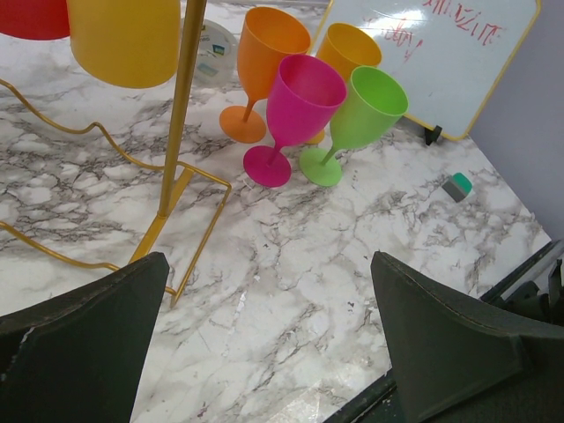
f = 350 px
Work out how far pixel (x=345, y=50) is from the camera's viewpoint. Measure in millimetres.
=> 489mm, roughly.
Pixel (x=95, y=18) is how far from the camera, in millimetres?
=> 239mm from the camera.
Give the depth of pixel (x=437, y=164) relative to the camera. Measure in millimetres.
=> Roughly 684mm from the viewpoint.
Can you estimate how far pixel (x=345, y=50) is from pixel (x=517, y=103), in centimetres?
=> Straight line: 47.0cm.
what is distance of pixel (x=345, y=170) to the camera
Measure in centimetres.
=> It's 57.7cm away.
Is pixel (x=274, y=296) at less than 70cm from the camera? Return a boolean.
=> true
